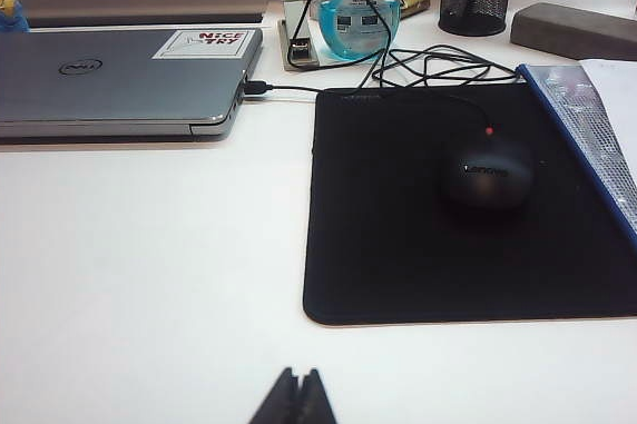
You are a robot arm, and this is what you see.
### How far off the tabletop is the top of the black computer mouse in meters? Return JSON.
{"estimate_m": 0.031}

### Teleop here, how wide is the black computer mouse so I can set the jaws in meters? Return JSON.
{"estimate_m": 0.057}

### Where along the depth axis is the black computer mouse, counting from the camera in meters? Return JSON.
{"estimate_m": 0.320}

